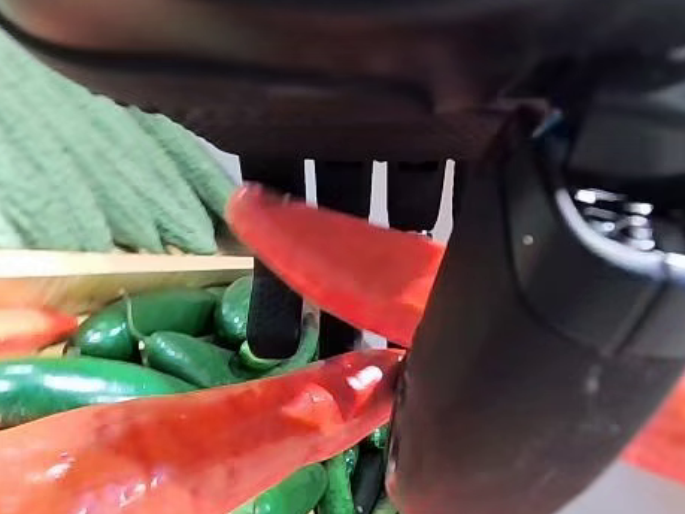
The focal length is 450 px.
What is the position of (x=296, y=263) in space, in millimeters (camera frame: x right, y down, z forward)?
(-11, 2, 111)

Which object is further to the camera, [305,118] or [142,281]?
[142,281]

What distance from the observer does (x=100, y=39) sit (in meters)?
0.053

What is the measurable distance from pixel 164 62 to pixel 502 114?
0.041m

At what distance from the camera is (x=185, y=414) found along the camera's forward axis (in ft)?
0.323

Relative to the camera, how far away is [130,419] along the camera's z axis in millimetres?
97

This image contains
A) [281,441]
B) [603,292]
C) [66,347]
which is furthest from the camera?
[66,347]

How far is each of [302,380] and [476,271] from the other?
0.058 metres

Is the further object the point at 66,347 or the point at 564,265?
the point at 66,347

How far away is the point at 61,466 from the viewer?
87 millimetres

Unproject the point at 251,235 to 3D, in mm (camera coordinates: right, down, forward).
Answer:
(-24, -5, 121)

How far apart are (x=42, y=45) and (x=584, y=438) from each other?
0.088 metres

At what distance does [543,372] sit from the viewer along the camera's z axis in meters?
0.059

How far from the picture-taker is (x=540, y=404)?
2.42 inches

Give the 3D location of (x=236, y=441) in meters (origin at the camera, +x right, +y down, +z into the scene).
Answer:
(-0.022, 0.039, 0.096)

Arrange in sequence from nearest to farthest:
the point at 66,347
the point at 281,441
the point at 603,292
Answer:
the point at 603,292, the point at 281,441, the point at 66,347

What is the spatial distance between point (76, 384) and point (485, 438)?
221 millimetres

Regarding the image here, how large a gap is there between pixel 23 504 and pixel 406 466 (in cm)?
6.9

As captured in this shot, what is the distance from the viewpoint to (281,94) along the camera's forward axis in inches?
2.32

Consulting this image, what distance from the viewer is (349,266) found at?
10.5cm

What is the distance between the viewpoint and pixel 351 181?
12.2 cm

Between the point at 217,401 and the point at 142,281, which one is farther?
the point at 142,281
